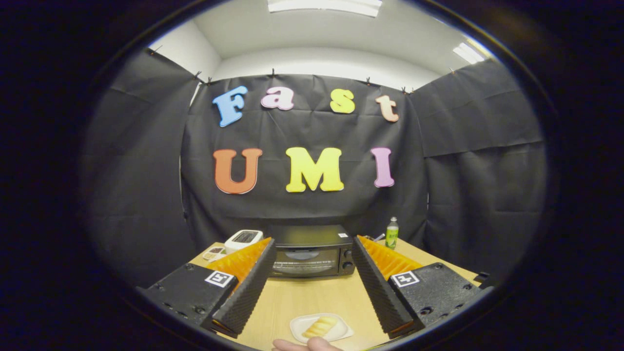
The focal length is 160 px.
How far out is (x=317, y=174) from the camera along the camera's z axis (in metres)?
0.94

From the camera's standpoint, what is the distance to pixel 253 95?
2.971 ft

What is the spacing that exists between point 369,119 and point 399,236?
3.270 feet

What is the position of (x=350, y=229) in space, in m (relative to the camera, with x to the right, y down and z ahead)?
(0.213, 0.381, 0.926)

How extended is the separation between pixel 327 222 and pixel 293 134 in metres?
0.65

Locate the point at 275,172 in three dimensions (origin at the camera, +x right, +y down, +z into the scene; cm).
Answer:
(-24.1, -3.3, 89.3)

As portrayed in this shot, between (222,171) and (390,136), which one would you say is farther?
(390,136)

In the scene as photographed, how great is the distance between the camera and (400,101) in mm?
1064

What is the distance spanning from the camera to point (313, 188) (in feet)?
3.03

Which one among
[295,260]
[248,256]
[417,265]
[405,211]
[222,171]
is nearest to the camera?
[417,265]

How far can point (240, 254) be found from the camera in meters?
0.10

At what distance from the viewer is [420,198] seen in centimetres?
97.2

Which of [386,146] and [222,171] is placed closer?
[222,171]

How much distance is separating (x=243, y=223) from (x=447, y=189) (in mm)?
1364

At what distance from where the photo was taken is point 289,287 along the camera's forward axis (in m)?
0.41

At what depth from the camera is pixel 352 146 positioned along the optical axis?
98.9 cm

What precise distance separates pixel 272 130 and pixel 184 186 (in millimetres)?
726

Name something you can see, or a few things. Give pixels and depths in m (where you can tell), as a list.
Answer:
- food (320, 326)
- toaster oven (312, 251): 0.470 m
- white toaster (244, 239): 0.563 m
- small white plate (300, 325)
- small dish (214, 254): 0.551 m
- green bottle (392, 232): 0.661 m
